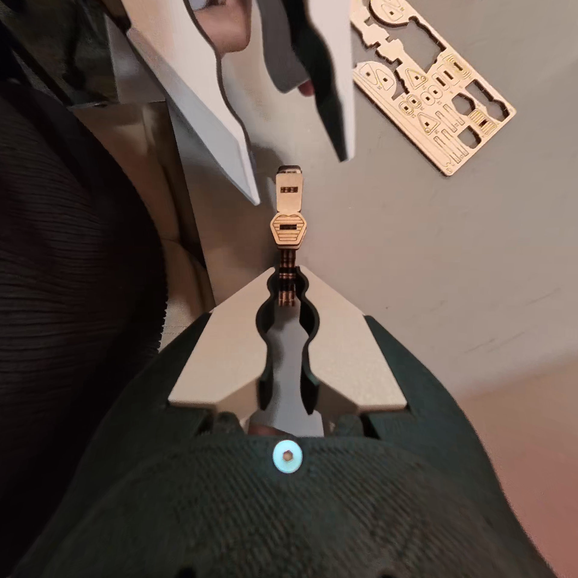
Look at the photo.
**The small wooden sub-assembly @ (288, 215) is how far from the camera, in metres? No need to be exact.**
0.13 m

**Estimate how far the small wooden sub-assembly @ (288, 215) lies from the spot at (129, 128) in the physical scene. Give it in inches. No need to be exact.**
10 in

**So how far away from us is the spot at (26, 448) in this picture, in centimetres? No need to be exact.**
13 cm

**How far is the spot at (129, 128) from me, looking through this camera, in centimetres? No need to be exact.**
25 cm

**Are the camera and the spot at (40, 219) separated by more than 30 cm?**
no

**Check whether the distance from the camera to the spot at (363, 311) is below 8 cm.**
no

